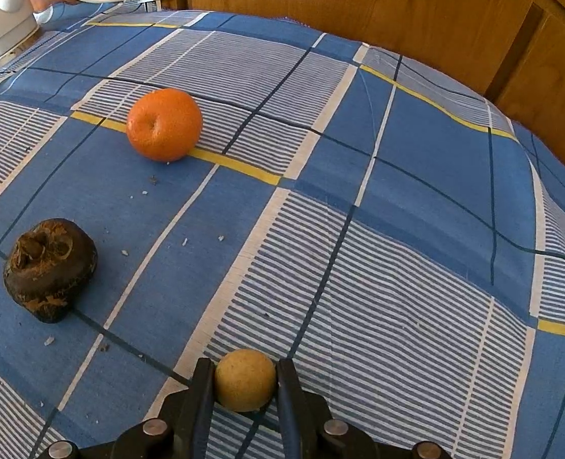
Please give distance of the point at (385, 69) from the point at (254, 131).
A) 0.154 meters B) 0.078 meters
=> A) 0.154 meters
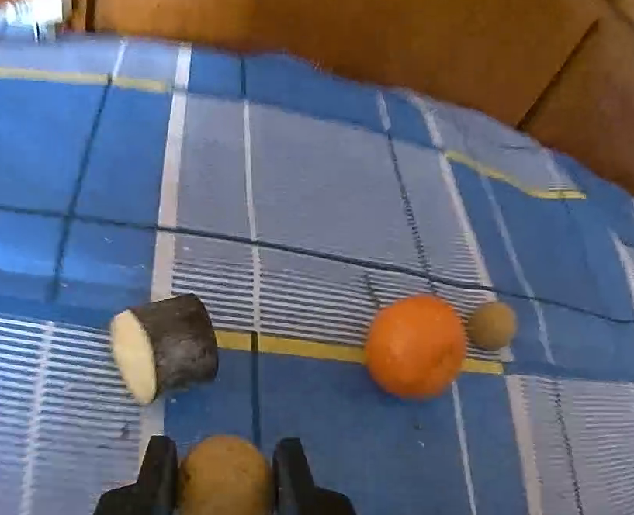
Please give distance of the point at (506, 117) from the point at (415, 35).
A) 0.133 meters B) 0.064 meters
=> A) 0.133 meters
